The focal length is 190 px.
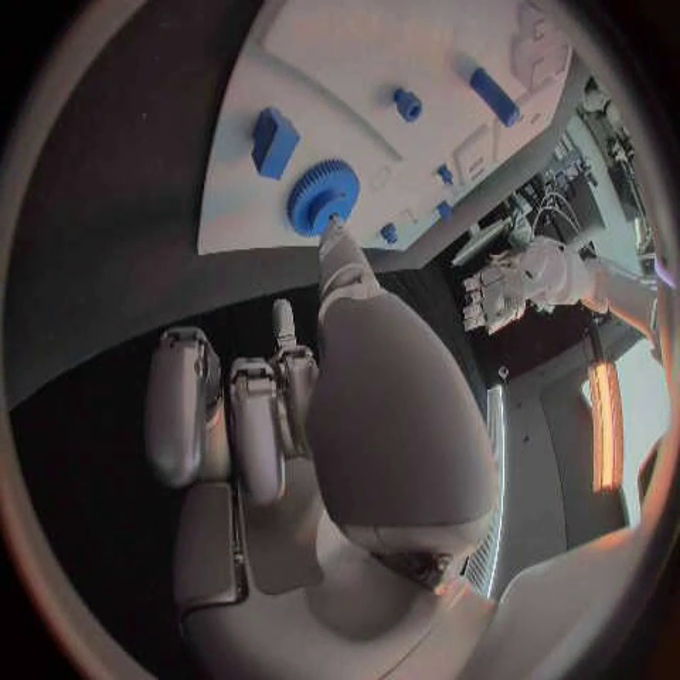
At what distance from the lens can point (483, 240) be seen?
116.6 centimetres

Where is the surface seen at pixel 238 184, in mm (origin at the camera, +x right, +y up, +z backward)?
(-59, 76, -94)

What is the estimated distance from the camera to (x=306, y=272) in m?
0.260

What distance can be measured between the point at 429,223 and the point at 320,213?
0.979ft

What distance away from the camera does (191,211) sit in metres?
0.091

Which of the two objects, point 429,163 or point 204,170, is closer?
point 204,170

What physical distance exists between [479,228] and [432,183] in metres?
1.573

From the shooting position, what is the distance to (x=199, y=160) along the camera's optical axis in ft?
0.230

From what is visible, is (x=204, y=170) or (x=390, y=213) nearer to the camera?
(x=204, y=170)

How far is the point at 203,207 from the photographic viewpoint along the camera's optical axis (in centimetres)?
9.1

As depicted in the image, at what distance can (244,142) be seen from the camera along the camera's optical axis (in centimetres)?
7.4

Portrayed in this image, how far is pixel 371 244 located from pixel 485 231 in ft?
4.997

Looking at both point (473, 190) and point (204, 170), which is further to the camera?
point (473, 190)

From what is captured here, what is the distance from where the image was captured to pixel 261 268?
7.47 inches

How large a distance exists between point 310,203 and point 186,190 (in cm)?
8.3

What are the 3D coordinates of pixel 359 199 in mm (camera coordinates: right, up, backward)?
(23, 110, -166)

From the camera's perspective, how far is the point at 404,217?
0.817 feet
